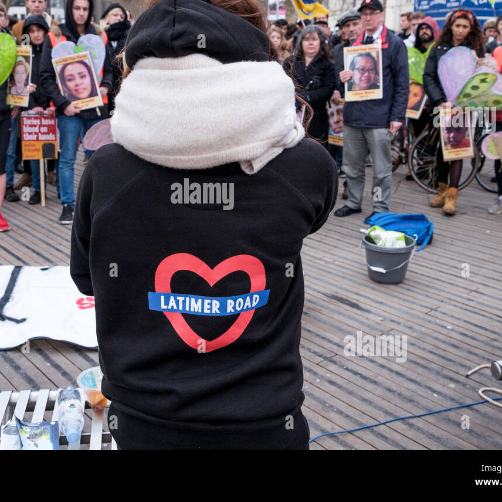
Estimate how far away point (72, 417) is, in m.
2.658
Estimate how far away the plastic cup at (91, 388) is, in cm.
294.7
